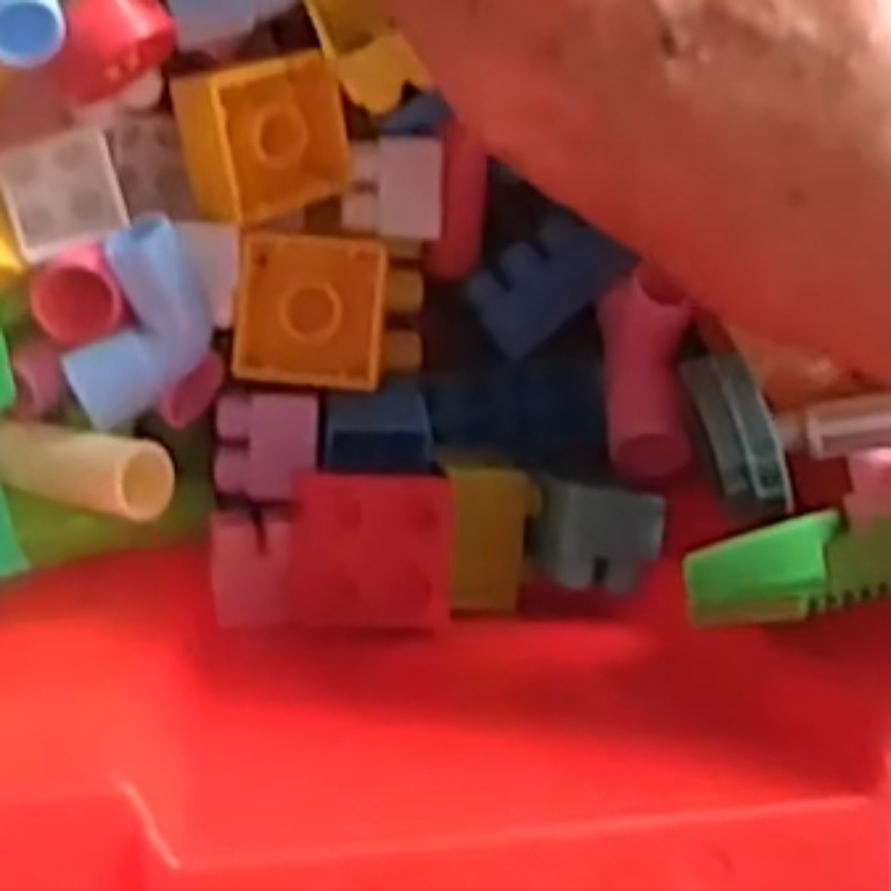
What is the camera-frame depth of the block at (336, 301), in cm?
36.2
